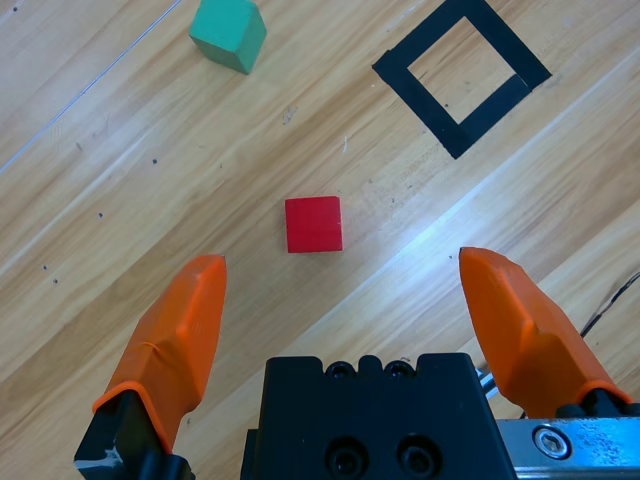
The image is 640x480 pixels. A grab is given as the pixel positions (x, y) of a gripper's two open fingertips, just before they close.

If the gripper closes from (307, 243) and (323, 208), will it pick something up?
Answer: No

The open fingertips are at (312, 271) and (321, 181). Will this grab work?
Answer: Yes

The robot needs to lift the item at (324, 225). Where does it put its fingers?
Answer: [[278, 226], [356, 224]]

